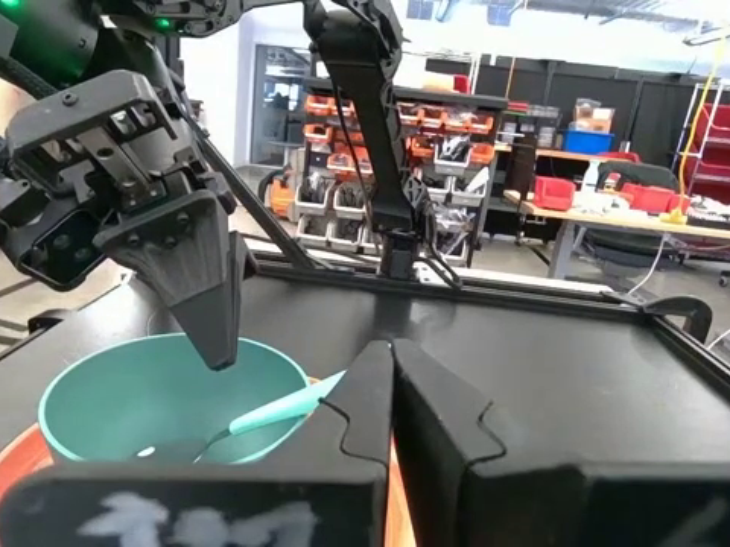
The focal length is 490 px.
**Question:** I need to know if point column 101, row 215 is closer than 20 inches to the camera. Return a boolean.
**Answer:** true

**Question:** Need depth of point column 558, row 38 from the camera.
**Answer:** Its depth is about 148.1 inches.

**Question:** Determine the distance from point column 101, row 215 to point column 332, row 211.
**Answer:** Roughly 68.9 inches.

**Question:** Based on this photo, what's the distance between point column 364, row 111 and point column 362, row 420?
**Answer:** Roughly 21.1 inches in a straight line.

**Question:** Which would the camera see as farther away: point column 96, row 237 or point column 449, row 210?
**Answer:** Point column 449, row 210 is the farther one.

